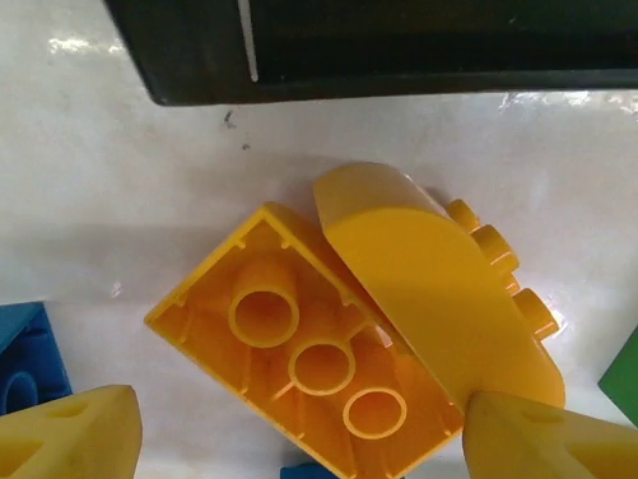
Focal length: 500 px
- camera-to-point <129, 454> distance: 9.0 cm
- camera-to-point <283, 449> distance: 13.4 cm
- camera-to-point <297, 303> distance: 9.4 cm
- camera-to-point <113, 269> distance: 11.2 cm
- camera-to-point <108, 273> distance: 11.2 cm
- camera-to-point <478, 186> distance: 11.2 cm
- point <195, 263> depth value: 11.3 cm
